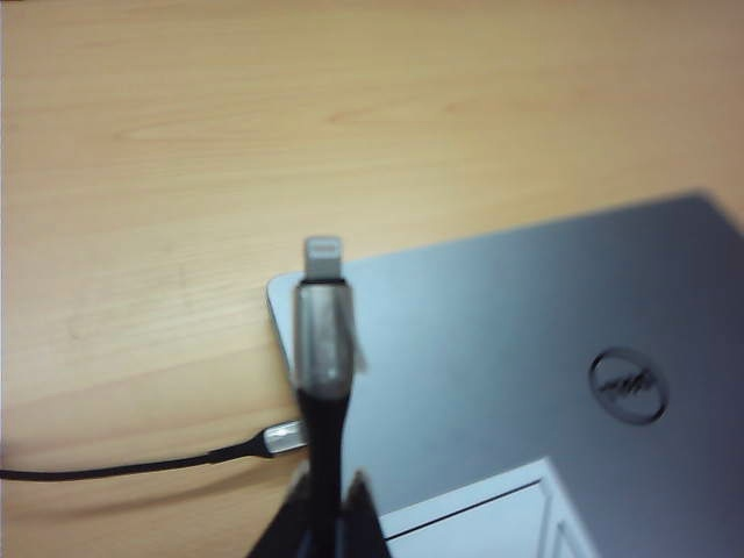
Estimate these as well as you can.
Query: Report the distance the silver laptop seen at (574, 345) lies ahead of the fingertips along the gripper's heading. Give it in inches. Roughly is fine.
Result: About 7 in along the axis.
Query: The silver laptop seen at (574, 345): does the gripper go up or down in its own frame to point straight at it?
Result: It's down.
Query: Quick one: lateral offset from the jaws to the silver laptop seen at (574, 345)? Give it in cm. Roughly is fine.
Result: Something like 11 cm to the right.
